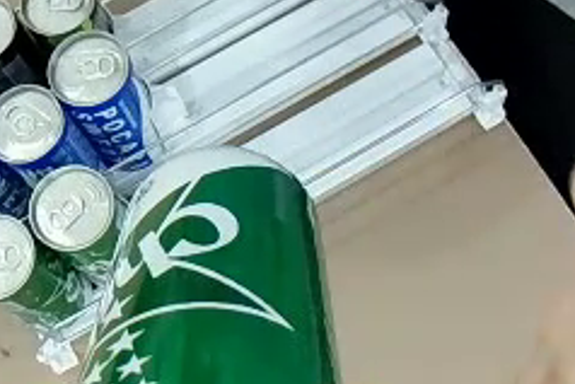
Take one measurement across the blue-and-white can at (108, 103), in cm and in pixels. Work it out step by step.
Real span: about 4.7 cm
Endpoints: (78, 123), (141, 83)
Span in pixels = sqrt((141 - 78)^2 + (123 - 83)^2) = 75 px
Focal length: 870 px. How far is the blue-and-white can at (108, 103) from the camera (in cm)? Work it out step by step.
Depth = focal length * real span / span in pixels = 870 * 4.7 / 75 = 54.5 cm
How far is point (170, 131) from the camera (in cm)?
65.4
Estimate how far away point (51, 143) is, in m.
0.520
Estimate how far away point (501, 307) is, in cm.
58.1
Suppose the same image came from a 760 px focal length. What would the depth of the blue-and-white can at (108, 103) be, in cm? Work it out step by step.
Depth = focal length * real span / span in pixels = 760 * 4.7 / 75 = 47.6 cm
